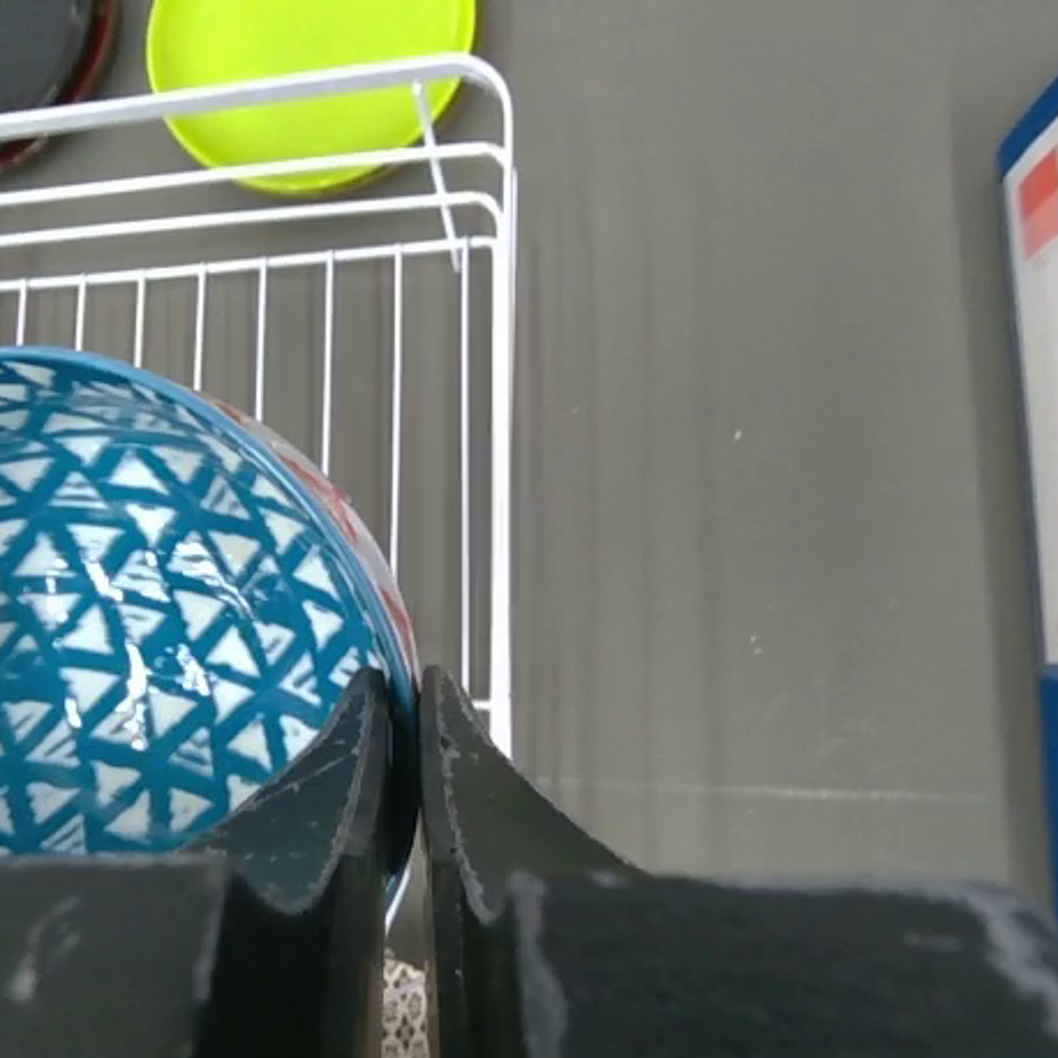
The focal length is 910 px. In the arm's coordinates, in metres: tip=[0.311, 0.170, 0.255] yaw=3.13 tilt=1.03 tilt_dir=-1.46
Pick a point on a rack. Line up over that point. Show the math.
Rack: at (356, 329)
Going straight down, the gripper lands at: (532, 691)
Gap right in the picture ≈ -0.076 m
Gap up in the picture ≈ 0.162 m
Picture right, in the arm's axes = (cos(yaw), sin(yaw)) = (cos(3.13), sin(3.13)) = (-1.000, 0.012)
Picture up, in the arm's axes = (-sin(yaw), cos(yaw)) = (-0.012, -1.000)
Move = gap right * picture right + gap up * picture up = -0.076 * (-1.000, 0.012) + 0.162 * (-0.012, -1.000) = (0.074, -0.163) m
Goal = tip + move = (0.311, 0.170) + (0.074, -0.163) = (0.385, 0.007) m
Distance to move = sqrt(0.074^2 + (-0.163)^2) = 0.179 m
Lined up already (within 0.02 m)? 0.179 >= 0.02, so no
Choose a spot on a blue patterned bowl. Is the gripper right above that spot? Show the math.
Blue patterned bowl: at (172, 599)
Going straight down, the gripper lands at: (532, 691)
Gap right in the picture ≈ -0.055 m
Gap up in the picture ≈ 0.017 m
Picture right, in the arm's axes = (cos(yaw), sin(yaw)) = (cos(3.13), sin(3.13)) = (-1.000, 0.012)
Picture up, in the arm's axes = (-sin(yaw), cos(yaw)) = (-0.012, -1.000)
Move = gap right * picture right + gap up * picture up = -0.055 * (-1.000, 0.012) + 0.017 * (-0.012, -1.000) = (0.055, -0.018) m
Goal = tip + move = (0.311, 0.170) + (0.055, -0.018) = (0.366, 0.152) m
Distance to move = sqrt(0.055^2 + (-0.018)^2) = 0.058 m
Lined up (within 0.02 m)? 0.058 >= 0.02, so no
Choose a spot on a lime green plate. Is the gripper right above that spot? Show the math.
Lime green plate: at (204, 40)
Going straight down, the gripper lands at: (532, 691)
Gap right in the picture ≈ -0.146 m
Gap up in the picture ≈ 0.301 m
Picture right, in the arm's axes = (cos(yaw), sin(yaw)) = (cos(3.13), sin(3.13)) = (-1.000, 0.012)
Picture up, in the arm's axes = (-sin(yaw), cos(yaw)) = (-0.012, -1.000)
Move = gap right * picture right + gap up * picture up = -0.146 * (-1.000, 0.012) + 0.301 * (-0.012, -1.000) = (0.142, -0.303) m
Goal = tip + move = (0.311, 0.170) + (0.142, -0.303) = (0.453, -0.133) m
Distance to move = sqrt(0.142^2 + (-0.303)^2) = 0.335 m
Lined up (within 0.02 m)? 0.335 >= 0.02, so no
